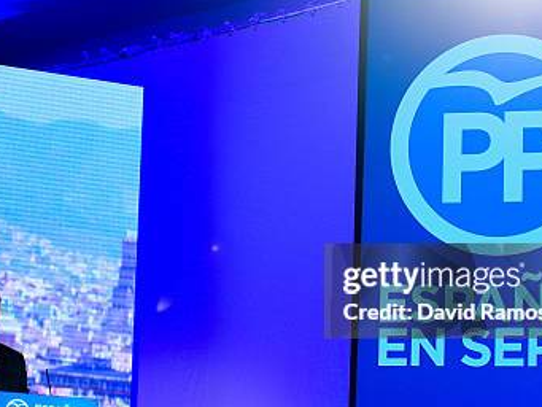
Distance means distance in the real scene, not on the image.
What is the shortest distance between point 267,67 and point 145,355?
5.26 ft

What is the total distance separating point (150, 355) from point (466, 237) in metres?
2.02

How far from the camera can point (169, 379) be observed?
744 cm

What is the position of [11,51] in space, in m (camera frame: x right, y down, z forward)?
(-1.47, -0.86, 8.43)

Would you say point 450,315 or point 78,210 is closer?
point 450,315

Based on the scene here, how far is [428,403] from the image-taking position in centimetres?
625

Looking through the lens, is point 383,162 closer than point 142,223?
Yes

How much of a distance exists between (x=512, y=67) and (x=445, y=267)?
0.89 meters

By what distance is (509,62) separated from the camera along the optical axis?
6295 millimetres

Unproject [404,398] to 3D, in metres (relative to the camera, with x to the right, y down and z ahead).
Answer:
(0.56, 0.82, 6.29)

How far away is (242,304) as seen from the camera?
7135 mm

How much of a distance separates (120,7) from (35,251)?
139 centimetres

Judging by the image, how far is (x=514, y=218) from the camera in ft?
20.4

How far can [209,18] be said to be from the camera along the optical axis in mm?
7670

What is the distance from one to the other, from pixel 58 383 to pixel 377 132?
210 cm

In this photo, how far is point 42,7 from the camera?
7.90 metres

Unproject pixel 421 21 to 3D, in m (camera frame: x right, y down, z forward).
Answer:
(0.65, -0.79, 6.48)

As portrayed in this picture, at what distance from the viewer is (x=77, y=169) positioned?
751 centimetres

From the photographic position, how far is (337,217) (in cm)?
677

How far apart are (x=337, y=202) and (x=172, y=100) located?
1341 mm
